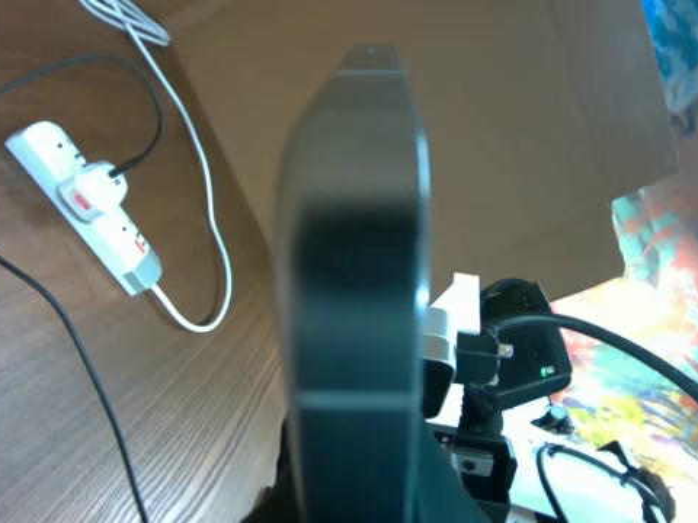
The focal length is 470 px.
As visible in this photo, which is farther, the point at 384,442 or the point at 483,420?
the point at 483,420

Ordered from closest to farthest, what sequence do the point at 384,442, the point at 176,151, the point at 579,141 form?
the point at 384,442
the point at 176,151
the point at 579,141

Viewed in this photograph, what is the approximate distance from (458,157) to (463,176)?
0.036 metres

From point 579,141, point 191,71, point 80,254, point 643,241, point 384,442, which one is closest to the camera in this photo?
point 384,442

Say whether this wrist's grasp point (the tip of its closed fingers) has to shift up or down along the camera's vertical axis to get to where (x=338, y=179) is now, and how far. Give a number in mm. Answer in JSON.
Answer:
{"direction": "up", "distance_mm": 43}

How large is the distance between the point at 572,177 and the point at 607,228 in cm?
12.4

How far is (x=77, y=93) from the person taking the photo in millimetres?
595

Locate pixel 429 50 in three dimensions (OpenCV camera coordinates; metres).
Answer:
(0.140, -0.366, 0.806)

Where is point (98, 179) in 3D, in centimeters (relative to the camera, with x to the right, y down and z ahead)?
(-25.4, -8.4, 49.4)

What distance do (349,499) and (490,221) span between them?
871mm

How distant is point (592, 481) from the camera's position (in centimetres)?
33.9

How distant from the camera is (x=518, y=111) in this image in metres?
0.818

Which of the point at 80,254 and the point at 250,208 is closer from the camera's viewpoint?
the point at 80,254

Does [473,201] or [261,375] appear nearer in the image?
[261,375]

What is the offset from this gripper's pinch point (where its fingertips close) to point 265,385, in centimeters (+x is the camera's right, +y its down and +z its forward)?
(-13.8, 16.6, 67.2)

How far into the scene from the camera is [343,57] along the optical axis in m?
0.829

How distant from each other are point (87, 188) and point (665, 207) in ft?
7.963

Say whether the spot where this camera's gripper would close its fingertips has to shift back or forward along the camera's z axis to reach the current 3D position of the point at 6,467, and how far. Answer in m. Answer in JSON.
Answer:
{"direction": "forward", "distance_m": 0.280}

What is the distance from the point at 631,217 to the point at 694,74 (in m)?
0.670

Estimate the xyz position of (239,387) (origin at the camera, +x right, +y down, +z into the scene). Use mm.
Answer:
(-159, 183, 697)

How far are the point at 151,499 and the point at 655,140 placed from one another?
0.930 meters

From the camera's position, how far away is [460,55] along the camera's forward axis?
2.634 feet

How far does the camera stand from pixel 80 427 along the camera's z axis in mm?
441

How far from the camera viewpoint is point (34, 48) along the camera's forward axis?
1.817ft

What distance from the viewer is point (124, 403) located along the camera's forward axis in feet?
1.632

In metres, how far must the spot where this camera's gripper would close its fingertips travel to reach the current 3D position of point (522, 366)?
0.183

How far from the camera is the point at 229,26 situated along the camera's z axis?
32.95 inches
